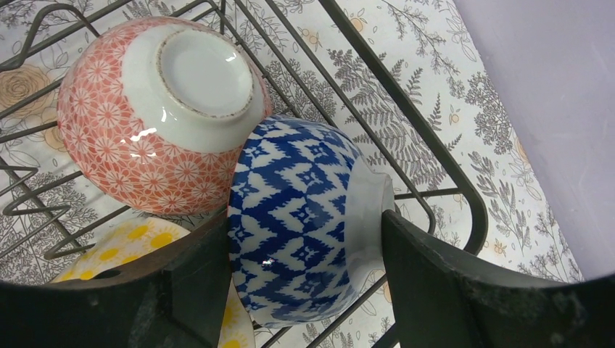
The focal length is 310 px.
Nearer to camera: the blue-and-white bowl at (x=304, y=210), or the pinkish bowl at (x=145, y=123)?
The blue-and-white bowl.
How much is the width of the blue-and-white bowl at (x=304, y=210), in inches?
About 2.5 in.
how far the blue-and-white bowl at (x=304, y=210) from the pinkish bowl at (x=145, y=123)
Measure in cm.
About 8.2 cm.
